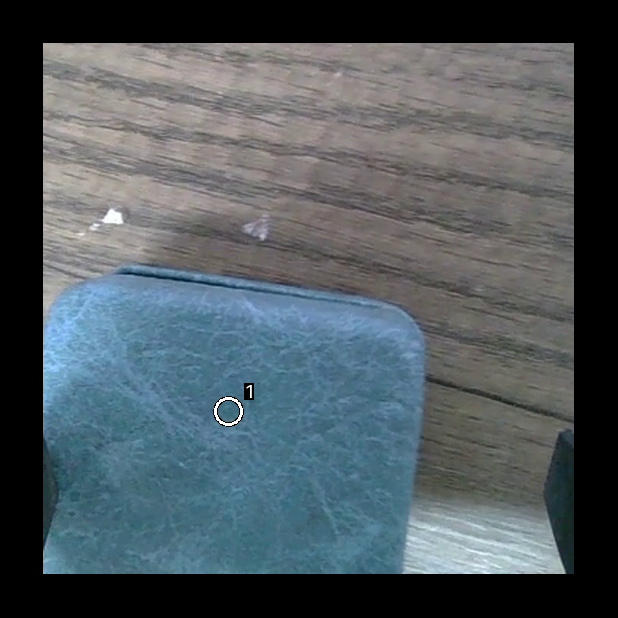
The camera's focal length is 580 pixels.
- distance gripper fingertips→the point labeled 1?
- 1.5 centimeters.
